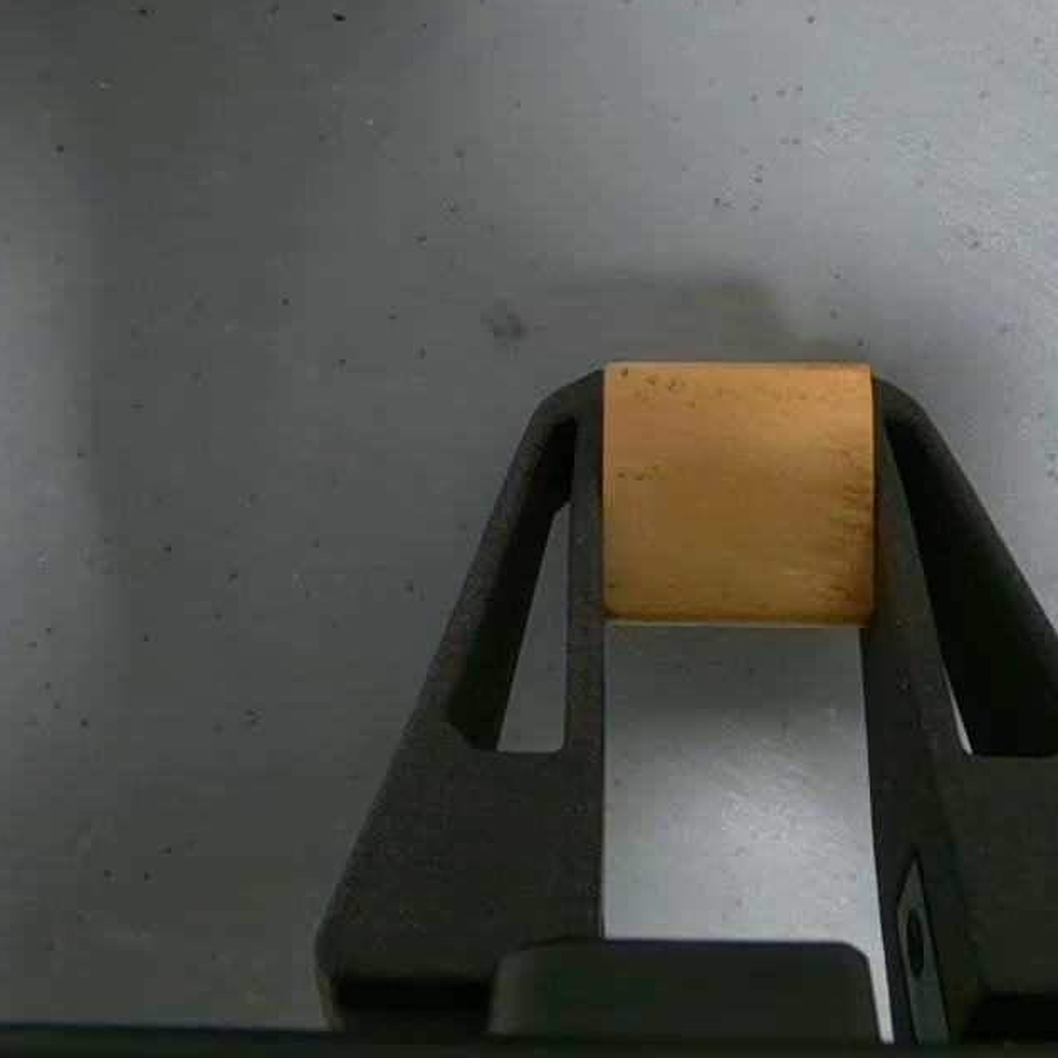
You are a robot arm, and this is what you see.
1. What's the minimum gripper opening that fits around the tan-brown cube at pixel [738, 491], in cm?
3 centimeters
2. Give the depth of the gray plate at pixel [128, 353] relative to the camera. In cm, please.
13 centimeters
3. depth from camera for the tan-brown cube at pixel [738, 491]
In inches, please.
5 inches
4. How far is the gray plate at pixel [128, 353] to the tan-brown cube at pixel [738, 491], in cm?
8 centimeters
